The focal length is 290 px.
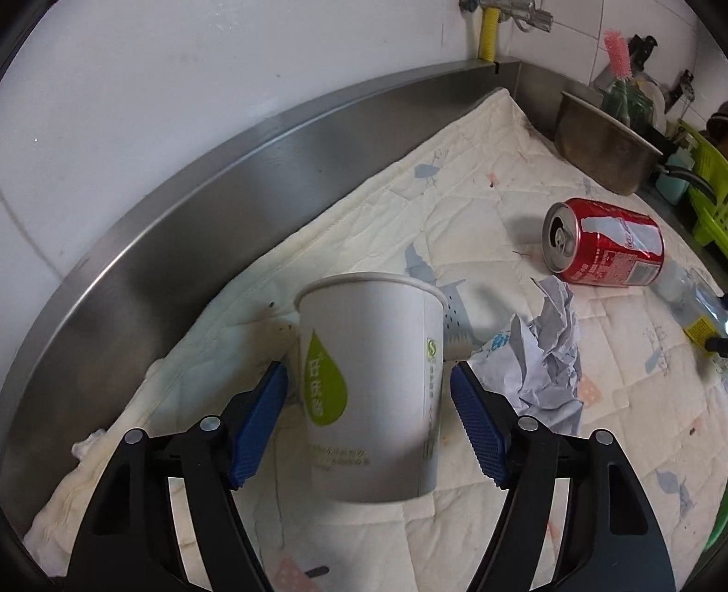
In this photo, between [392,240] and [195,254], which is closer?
[195,254]

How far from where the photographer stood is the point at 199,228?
0.095 m

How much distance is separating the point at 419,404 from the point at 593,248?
0.525 feet

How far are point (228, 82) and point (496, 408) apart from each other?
6.47 inches

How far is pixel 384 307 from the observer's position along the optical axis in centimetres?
10.2

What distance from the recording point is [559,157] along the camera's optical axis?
12.07 inches

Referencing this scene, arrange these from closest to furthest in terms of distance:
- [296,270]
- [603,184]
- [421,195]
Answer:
[296,270] → [421,195] → [603,184]

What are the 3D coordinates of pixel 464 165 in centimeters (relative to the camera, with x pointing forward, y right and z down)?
(25.3, 10.0, -13.0)

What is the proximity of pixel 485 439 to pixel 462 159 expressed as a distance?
0.260m

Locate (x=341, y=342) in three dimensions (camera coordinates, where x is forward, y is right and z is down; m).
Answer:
(0.099, -0.008, 0.016)

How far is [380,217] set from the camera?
7.44 inches

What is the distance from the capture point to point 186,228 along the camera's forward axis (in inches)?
3.55

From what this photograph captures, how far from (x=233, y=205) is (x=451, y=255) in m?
0.155

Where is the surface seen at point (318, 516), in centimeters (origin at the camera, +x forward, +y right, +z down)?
(11.4, -2.4, 11.4)

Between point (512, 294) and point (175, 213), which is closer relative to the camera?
point (175, 213)

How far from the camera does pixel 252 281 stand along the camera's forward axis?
12.2 centimetres

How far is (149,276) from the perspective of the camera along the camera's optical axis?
0.276ft

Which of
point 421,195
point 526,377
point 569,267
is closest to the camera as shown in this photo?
point 526,377

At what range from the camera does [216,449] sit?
0.215ft

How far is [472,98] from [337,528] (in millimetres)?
379

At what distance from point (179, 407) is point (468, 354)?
0.154m

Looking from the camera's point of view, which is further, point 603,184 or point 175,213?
point 603,184

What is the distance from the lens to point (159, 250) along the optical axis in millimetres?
84
